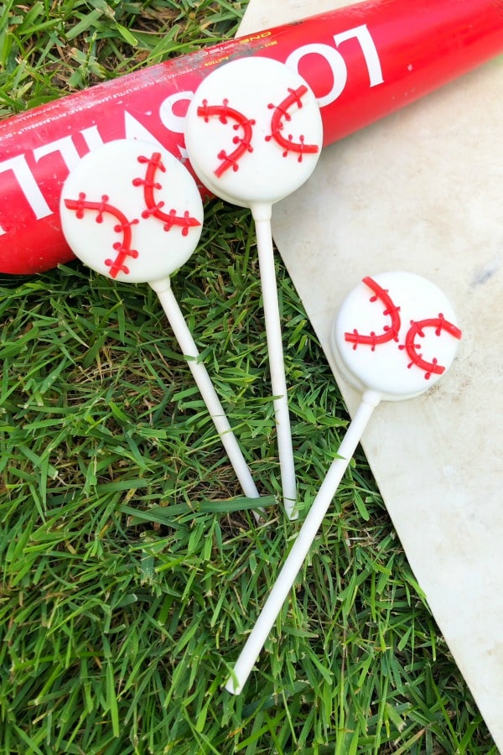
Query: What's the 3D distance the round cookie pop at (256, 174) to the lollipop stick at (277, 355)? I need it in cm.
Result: 7 cm.
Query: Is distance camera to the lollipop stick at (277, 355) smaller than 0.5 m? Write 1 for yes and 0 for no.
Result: 1
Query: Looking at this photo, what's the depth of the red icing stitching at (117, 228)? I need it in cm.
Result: 31 cm.
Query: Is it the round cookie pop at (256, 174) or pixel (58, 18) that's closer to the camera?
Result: The round cookie pop at (256, 174).
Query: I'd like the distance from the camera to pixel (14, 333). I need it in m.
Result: 0.36 m.
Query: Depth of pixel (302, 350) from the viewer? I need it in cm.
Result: 37 cm.
